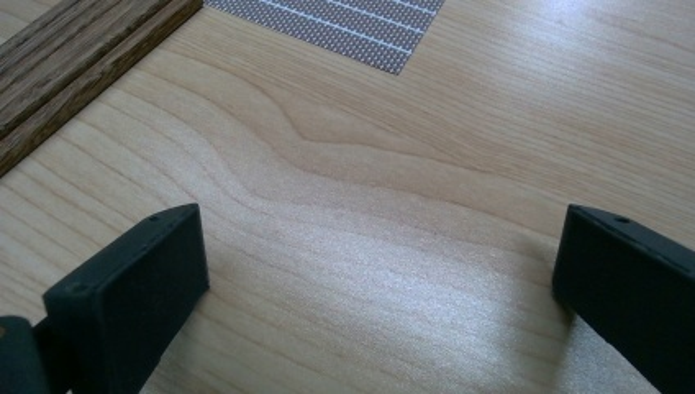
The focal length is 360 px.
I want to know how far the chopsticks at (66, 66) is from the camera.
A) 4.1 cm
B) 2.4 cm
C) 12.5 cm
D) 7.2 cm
C)
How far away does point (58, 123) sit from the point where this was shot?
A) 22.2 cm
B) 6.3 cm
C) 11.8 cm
C)
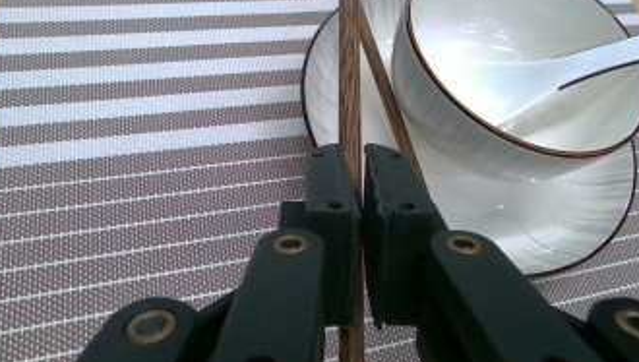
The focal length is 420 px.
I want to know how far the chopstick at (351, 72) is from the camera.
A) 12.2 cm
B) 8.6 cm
A)
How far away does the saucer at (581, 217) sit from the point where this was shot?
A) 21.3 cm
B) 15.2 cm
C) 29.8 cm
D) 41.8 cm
A)
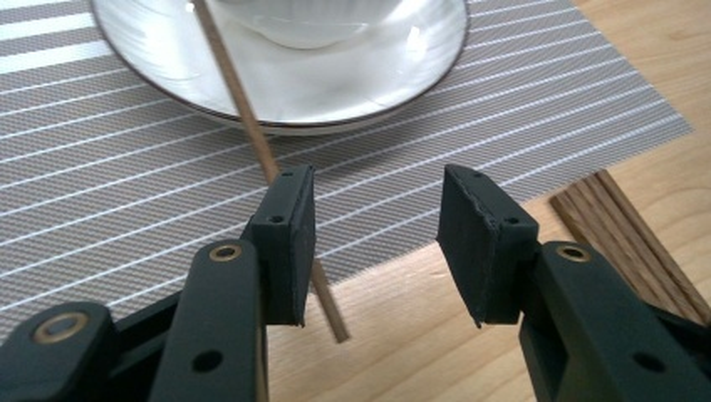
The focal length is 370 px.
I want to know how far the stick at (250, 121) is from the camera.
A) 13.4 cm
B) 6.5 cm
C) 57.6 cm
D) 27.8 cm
A)
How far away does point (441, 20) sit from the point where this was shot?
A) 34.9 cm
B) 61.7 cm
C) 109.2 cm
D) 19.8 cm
D)
